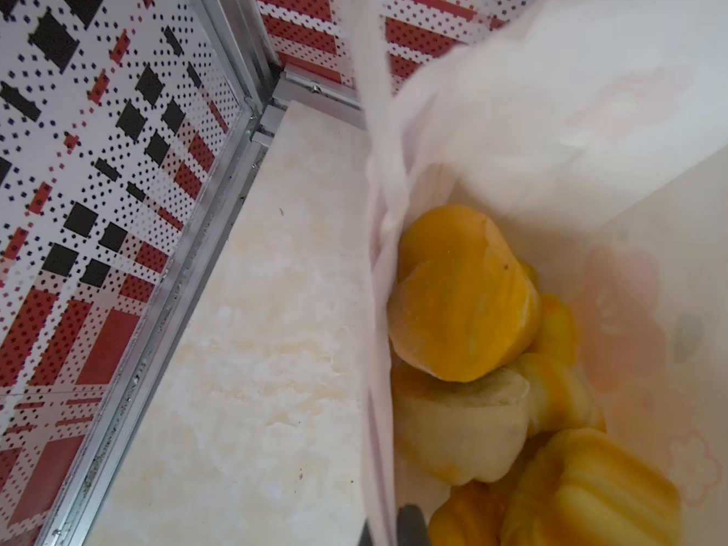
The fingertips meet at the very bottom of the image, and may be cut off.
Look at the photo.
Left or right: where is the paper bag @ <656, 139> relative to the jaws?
Right, no doubt.

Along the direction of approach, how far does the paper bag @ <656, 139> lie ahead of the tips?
Around 2.6 inches to go.

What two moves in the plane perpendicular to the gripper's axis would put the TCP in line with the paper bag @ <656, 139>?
Move the gripper 3.4 inches right and 3.3 inches up.

